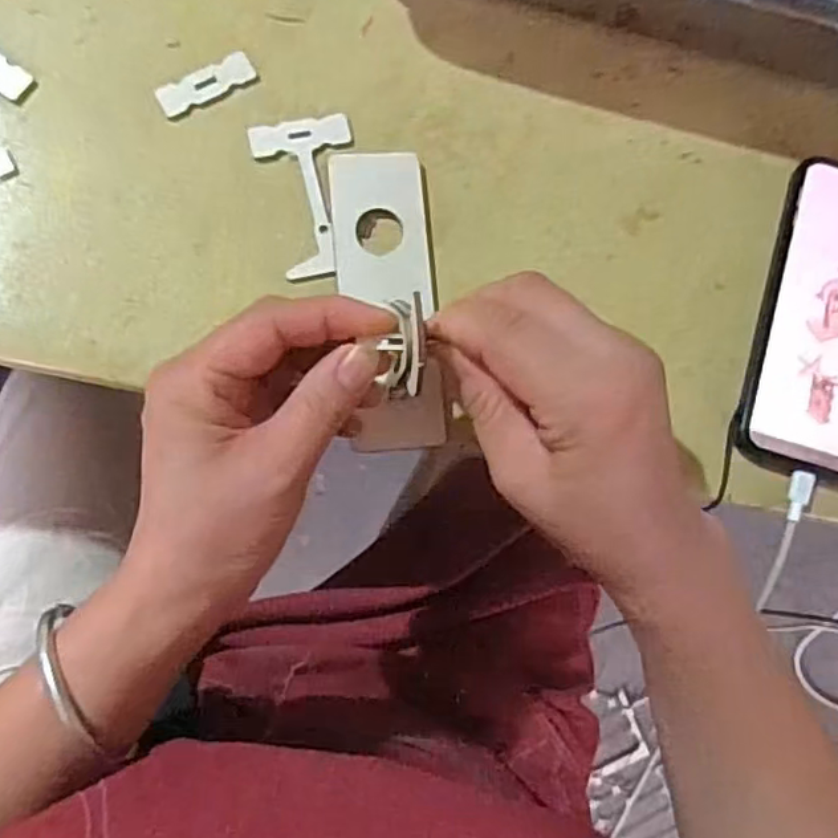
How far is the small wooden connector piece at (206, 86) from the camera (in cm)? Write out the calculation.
Opposite edges: (159, 109), (253, 64)
True size ≈ 5.1 cm
Size in the image = sqrt((253 - 159)^2 + (109 - 64)^2) = 104 px
Focal length ≈ 760 px
Distance from the camera = focal length * true size / size in the image = 760 * 5.1 / 104 = 37.3 cm
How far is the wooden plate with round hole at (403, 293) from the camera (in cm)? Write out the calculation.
Opposite edges: (372, 154), (402, 450)
True size ≈ 14.4 cm
Size in the image = sqrt((402 - 372)^2 + (450 - 154)^2) = 298 px
Distance from the camera = focal length * true size / size in the image = 760 * 14.4 / 298 = 36.7 cm
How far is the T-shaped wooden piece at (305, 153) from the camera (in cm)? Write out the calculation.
Opposite edges: (294, 120), (326, 277)
True size ≈ 7.8 cm
Size in the image = sqrt((326 - 294)^2 + (277 - 120)^2) = 160 px
Distance from the camera = focal length * true size / size in the image = 760 * 7.8 / 160 = 37.0 cm
